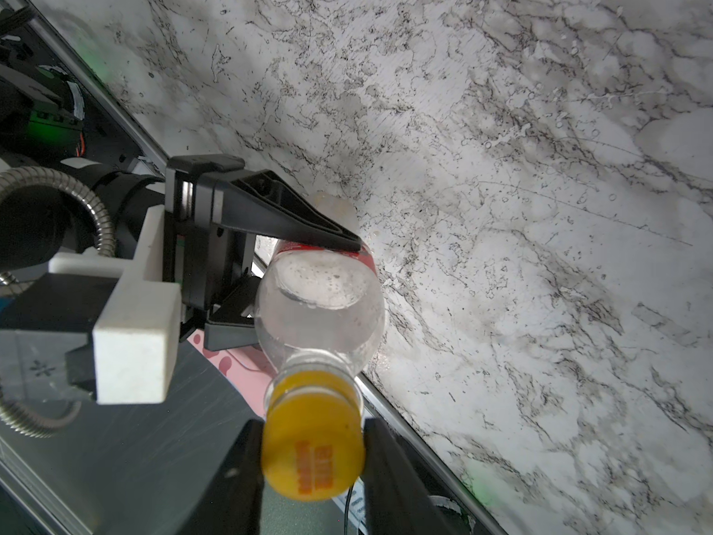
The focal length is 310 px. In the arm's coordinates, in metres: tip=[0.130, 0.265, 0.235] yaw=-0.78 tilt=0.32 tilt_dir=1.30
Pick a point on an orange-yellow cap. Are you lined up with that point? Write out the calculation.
Orange-yellow cap: pixel (313, 436)
Going straight down, the gripper lands at: (320, 440)
Offset right in the image ≈ 0.001 m
Offset up in the image ≈ 0.013 m
Image right, in the arm's axes = (cos(yaw), sin(yaw)) = (cos(-0.78), sin(-0.78)) = (0.711, -0.703)
Image up, in the arm's axes = (-sin(yaw), cos(yaw)) = (0.703, 0.711)
Move = offset right * image right + offset up * image up = 0.001 * (0.711, -0.703) + 0.013 * (0.703, 0.711) = (0.010, 0.009) m
New position = tip + move = (0.130, 0.265) + (0.010, 0.009) = (0.140, 0.274) m
Distance to move = sqrt(0.010^2 + 0.009^2) = 0.013 m
Lined up (within 0.02 m)? 0.013 < 0.02, so yes
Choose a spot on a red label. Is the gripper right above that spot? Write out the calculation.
Red label: pixel (285, 246)
Going straight down, the gripper lands at: (320, 440)
Offset right in the image ≈ -0.030 m
Offset up in the image ≈ 0.046 m
Image right, in the arm's axes = (cos(yaw), sin(yaw)) = (cos(-0.78), sin(-0.78)) = (0.711, -0.703)
Image up, in the arm's axes = (-sin(yaw), cos(yaw)) = (0.703, 0.711)
Move = offset right * image right + offset up * image up = -0.030 * (0.711, -0.703) + 0.046 * (0.703, 0.711) = (0.011, 0.054) m
New position = tip + move = (0.130, 0.265) + (0.011, 0.054) = (0.141, 0.319) m
Distance to move = sqrt(0.011^2 + 0.054^2) = 0.055 m
Lined up (within 0.02 m)? 0.055 >= 0.02, so no
